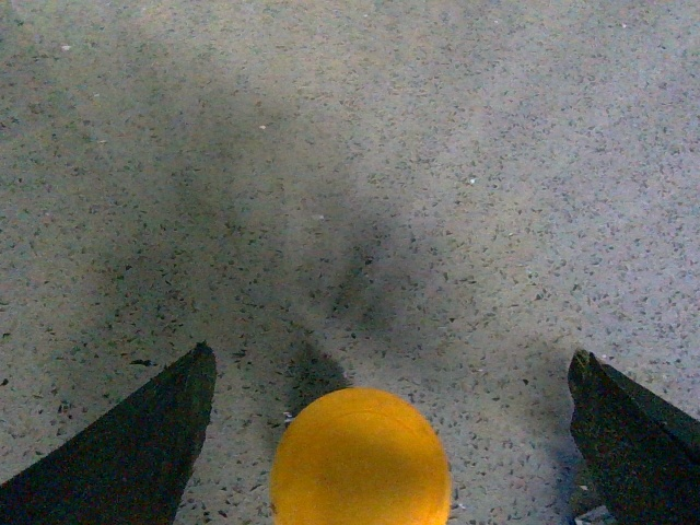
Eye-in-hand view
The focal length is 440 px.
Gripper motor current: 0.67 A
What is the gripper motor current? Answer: The gripper motor current is 0.67 A.
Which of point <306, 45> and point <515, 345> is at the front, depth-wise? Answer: point <515, 345>
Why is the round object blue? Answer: It isn't blue; it's orange.
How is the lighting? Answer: The lighting is rather dim, with soft shadows across the middle of the surface.
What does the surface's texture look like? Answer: It is covered in small dark speckles, with a few pale spots.
